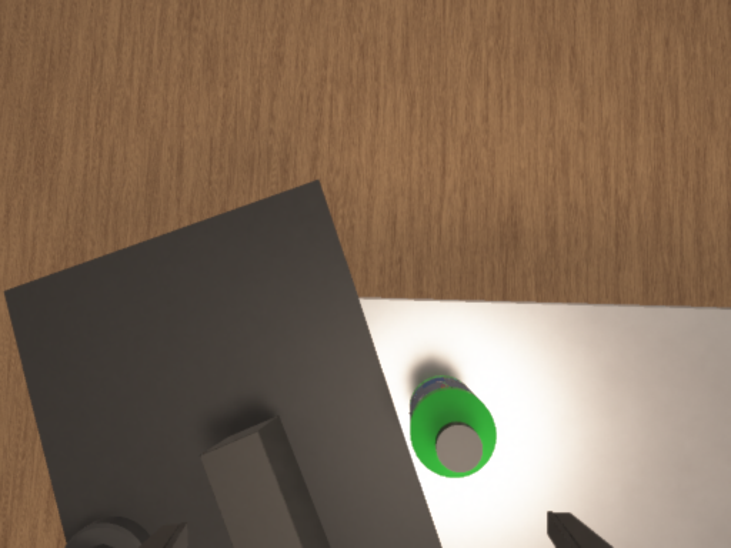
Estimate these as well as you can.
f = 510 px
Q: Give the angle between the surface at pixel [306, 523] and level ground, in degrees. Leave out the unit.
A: 90
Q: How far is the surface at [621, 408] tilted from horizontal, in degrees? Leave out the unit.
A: 0
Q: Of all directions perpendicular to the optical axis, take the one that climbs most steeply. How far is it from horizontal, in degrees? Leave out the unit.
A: 7
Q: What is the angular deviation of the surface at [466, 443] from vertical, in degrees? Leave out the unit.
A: 90
